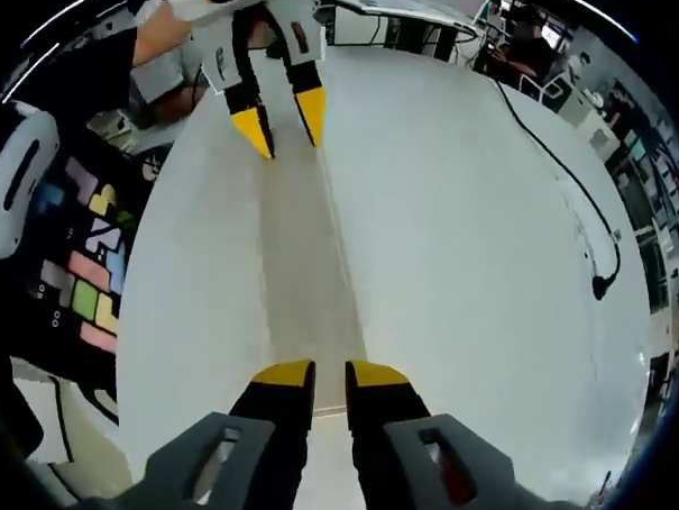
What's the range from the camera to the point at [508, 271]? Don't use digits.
nineteen centimetres
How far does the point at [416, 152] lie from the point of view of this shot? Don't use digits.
twenty-three centimetres
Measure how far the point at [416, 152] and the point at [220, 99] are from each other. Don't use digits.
twenty-nine centimetres
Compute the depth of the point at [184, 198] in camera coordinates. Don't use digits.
twenty centimetres
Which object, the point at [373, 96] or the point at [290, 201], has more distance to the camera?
the point at [373, 96]
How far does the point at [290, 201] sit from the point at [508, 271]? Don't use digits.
twenty-two centimetres
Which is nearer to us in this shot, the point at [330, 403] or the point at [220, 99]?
the point at [330, 403]
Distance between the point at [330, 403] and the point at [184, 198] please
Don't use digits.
twenty-three centimetres
